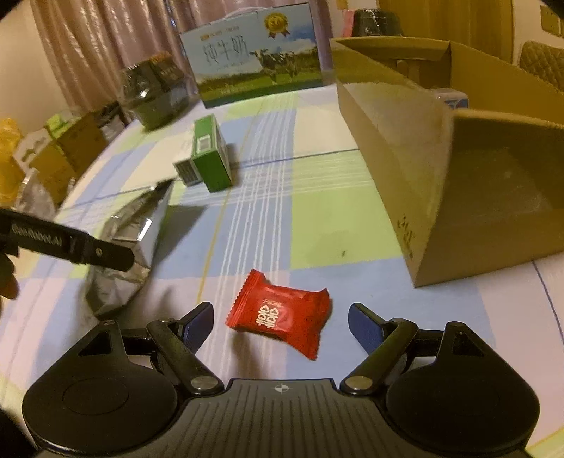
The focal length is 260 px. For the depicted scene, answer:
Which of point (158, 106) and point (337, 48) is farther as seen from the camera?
point (158, 106)

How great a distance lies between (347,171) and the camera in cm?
28.2

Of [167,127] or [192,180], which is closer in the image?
[192,180]

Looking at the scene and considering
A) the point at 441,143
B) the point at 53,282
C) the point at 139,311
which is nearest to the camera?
the point at 441,143

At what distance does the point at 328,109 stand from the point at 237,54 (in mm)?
235

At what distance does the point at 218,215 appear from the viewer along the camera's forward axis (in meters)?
0.276

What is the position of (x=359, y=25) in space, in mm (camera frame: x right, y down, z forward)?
(154, -418, 360)

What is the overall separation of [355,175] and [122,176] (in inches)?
15.58

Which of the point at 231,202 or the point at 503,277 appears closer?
the point at 503,277

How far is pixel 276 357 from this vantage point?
16.5 cm

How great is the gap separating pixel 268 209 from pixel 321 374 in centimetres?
16.8

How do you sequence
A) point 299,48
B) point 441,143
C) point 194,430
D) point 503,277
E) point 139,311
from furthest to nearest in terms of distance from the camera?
point 299,48 → point 139,311 → point 503,277 → point 441,143 → point 194,430

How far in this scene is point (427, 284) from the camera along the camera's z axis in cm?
17.0

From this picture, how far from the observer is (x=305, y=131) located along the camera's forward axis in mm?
363

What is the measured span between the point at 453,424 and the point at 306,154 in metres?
0.322

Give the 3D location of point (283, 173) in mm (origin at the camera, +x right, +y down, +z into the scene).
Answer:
(6, -82, 302)

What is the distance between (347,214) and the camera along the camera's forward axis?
239 mm

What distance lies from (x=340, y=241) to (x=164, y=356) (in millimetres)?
178

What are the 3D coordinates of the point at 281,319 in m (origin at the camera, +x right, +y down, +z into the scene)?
(0.001, 0.049, 0.166)

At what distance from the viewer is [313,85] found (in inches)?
19.26

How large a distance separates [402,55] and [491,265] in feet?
1.108

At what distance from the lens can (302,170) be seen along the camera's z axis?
298 millimetres

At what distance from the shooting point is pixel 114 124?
1.209 meters
